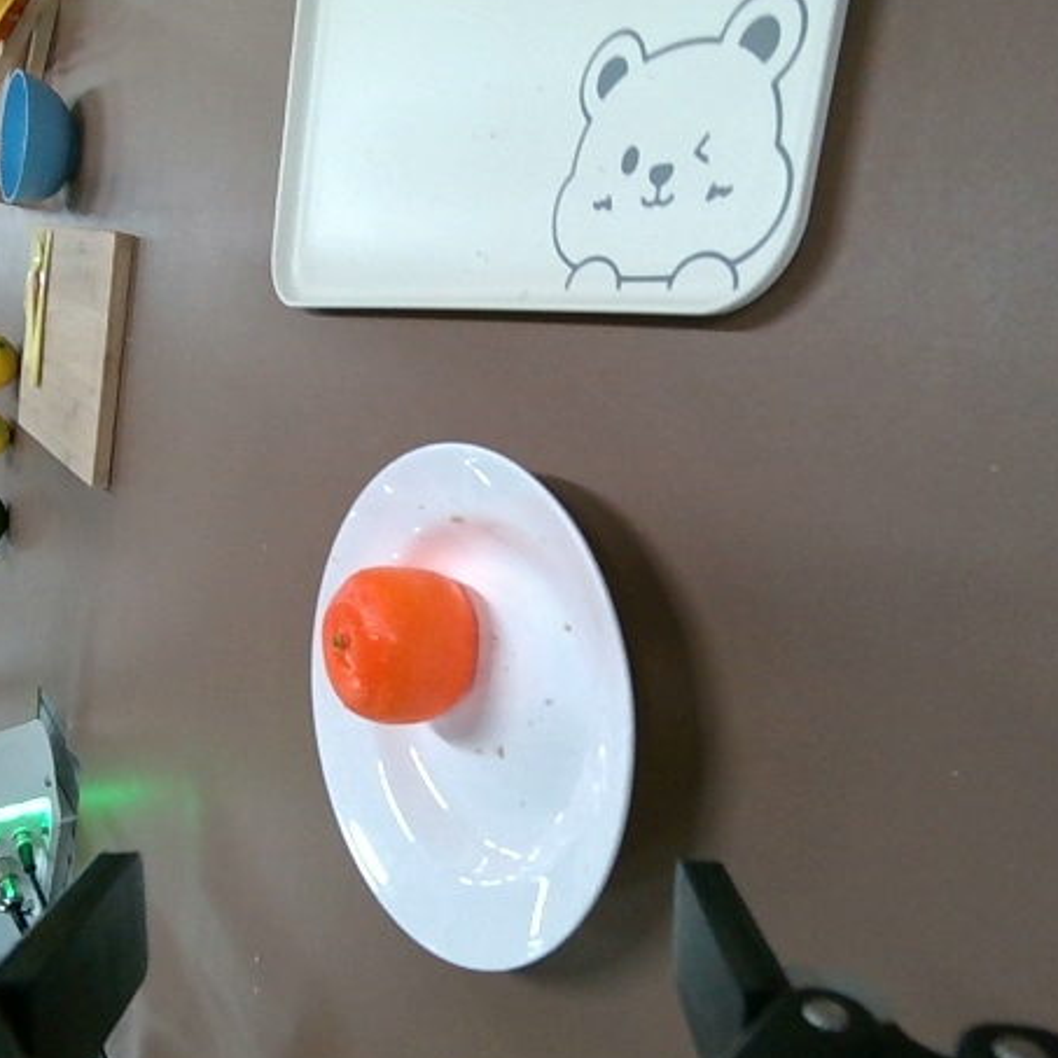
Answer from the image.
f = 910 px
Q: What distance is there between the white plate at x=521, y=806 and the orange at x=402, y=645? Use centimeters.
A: 8.9
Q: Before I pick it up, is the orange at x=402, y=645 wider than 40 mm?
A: yes
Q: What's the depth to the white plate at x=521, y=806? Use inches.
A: 15.7
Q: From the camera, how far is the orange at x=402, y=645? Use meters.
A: 0.395
